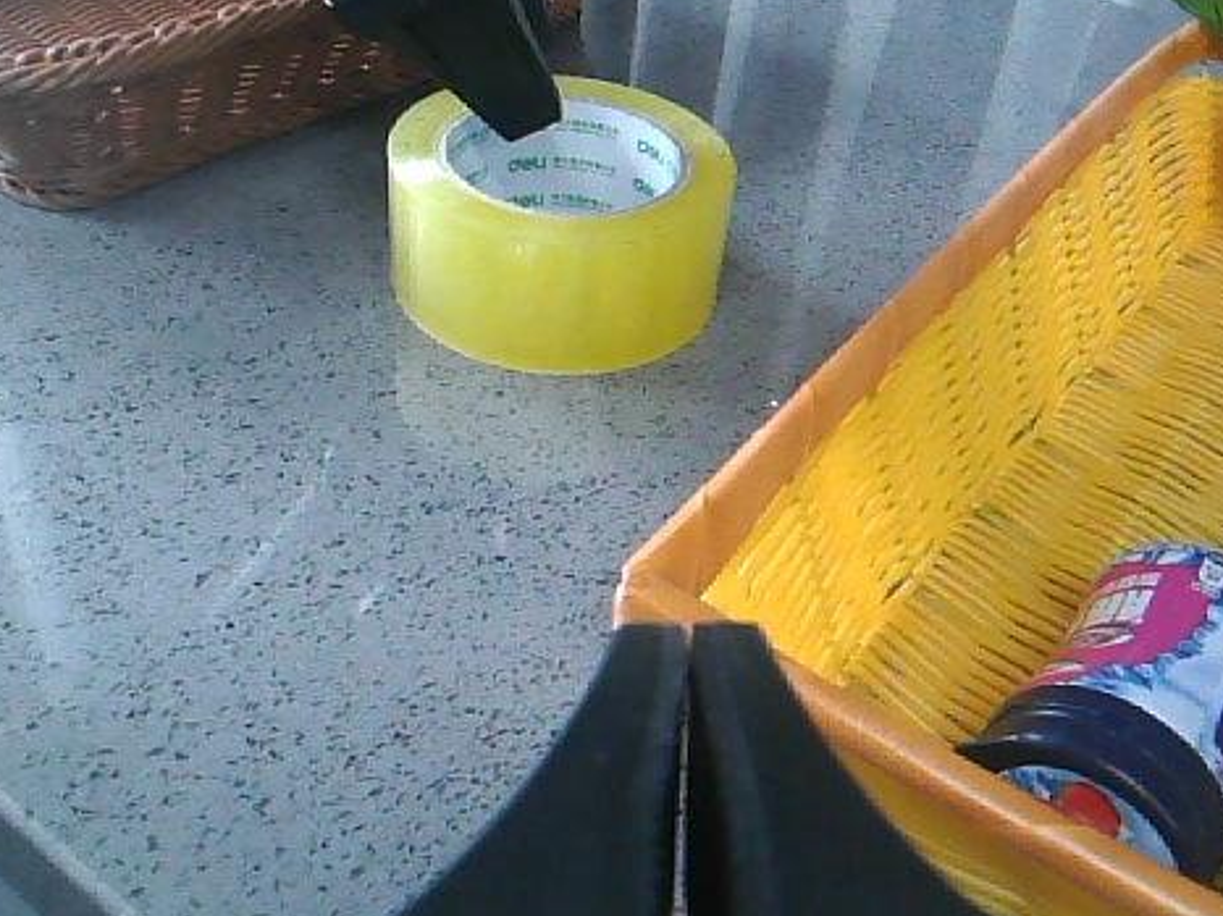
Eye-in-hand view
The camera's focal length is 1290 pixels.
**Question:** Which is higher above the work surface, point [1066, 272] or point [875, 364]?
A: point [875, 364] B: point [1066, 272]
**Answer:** A

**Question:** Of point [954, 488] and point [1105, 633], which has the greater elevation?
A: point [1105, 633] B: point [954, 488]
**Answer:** A

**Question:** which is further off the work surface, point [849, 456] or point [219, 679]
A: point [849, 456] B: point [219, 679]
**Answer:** A

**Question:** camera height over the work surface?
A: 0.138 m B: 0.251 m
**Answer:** B

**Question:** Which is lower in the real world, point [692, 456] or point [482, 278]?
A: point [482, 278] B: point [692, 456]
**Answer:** B

